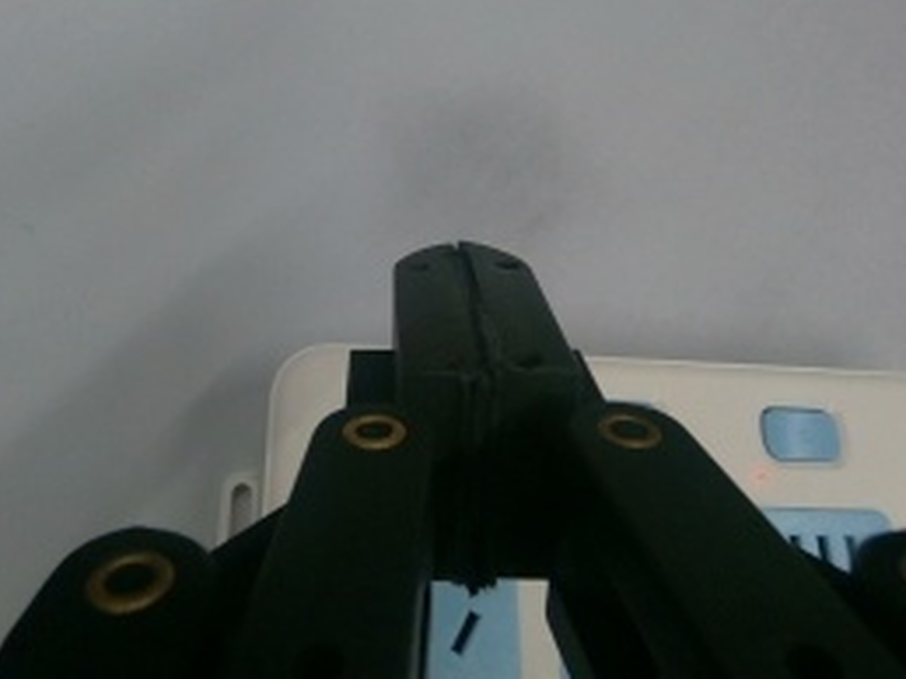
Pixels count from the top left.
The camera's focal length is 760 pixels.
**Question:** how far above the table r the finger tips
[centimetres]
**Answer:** The tool tip's height over the table is 7.9 centimeters.

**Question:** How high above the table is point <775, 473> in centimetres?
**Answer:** Relative to the table, the height of point <775, 473> is 3.0 centimeters.

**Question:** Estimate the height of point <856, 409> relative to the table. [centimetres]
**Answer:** Measured up from the table, point <856, 409> is at 2.9 centimeters.

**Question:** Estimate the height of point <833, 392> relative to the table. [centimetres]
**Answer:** Measured up from the table, point <833, 392> is at 2.9 centimeters.

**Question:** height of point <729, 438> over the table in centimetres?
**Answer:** Relative to the table, the height of point <729, 438> is 2.9 centimeters.

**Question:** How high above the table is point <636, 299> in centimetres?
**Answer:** Point <636, 299> is 0.0 centimeters above the table.

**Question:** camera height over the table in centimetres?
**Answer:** The camera is 18.5 centimeters above the table.

